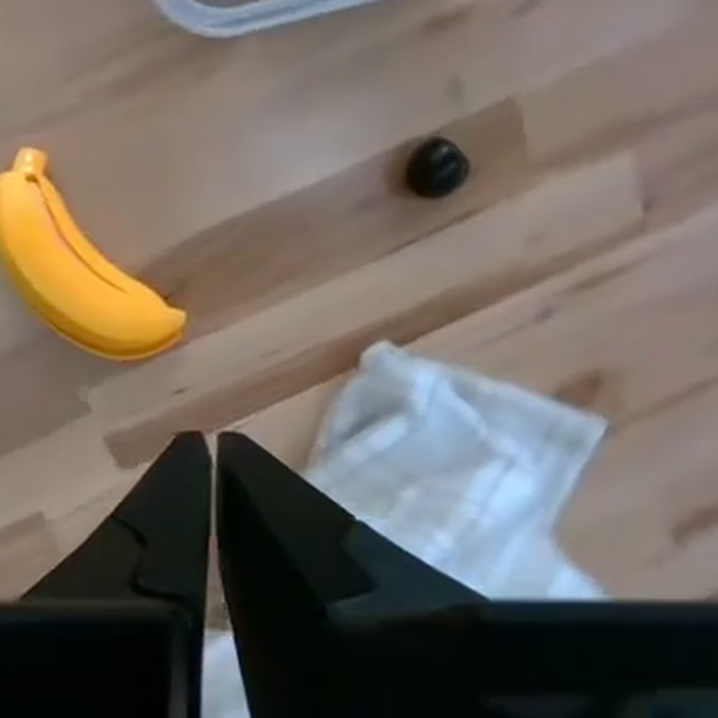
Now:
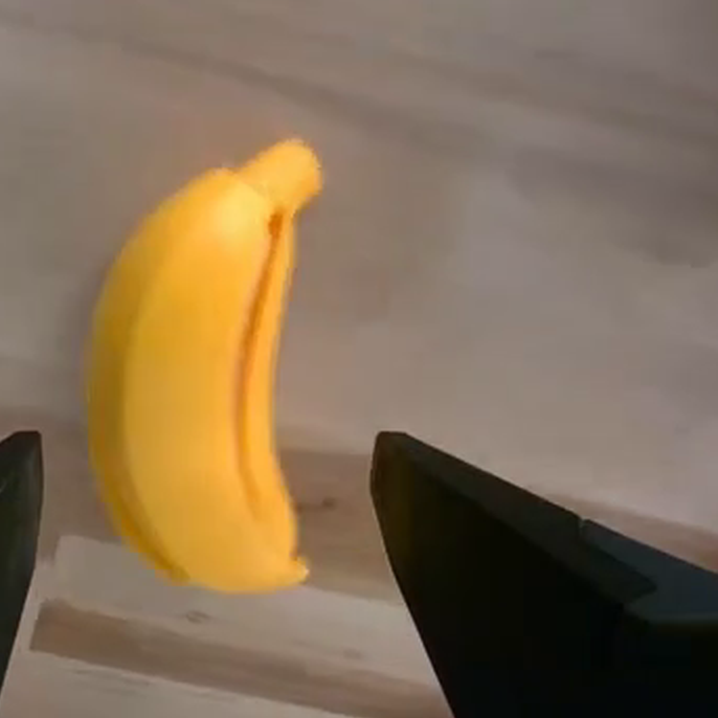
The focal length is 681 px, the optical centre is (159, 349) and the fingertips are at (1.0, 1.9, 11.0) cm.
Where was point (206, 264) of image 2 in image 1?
[20, 218]
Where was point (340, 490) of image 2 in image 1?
[182, 272]
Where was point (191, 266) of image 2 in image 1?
[15, 224]
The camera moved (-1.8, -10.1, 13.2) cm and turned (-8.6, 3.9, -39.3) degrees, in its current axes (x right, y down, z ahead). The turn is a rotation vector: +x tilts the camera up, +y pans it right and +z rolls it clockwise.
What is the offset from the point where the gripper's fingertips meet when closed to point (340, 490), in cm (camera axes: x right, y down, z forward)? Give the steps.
Match in image 1: (182, 272)
Lens distortion: small
Corrected for the turn = (182, 272) rotated by (8.6, -3.9, 39.3) degrees = (218, 192)
Parallax in y = 192 - 490 = -298 px
Pixels from centre = 192 - 349 = -157 px
Depth = (focal length * move down - pixels from centre * move ahead) / parallax = (681 * (-10.1) - (-157) * 13.2) / (-298) = (-6878.1 - (-2072.4)) / (-298) = -4805.7 / (-298) = 16.1 cm
Right of the camera = (x - centre x) * depth / focal length = (340 - 159) * 16.1 / 681 = 4.3 cm
Down from the camera = (y - centre y) * depth / focal length = (490 - 349) * 16.1 / 681 = 3.3 cm
From the fingertips = (right, down, depth) - fingertips = (4.3, 3.3, 16.1) - (1.0, 1.9, 11.0) = (3.3, 1.4, 5.1) cm
Is that point where the fingertips would close? no
